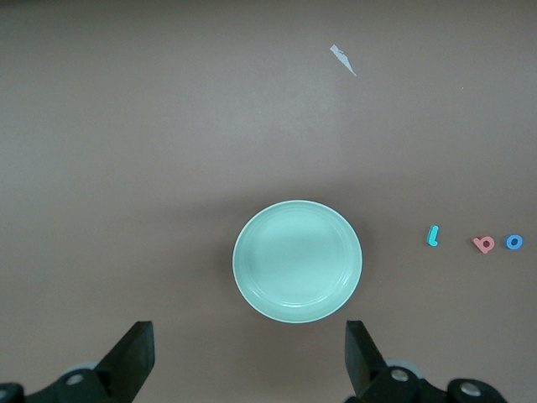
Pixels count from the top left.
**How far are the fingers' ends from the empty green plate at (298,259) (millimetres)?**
~356 mm

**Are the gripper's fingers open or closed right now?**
Open

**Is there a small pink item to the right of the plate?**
Yes, a small pink item lies to the right of the plate.

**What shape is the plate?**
Round

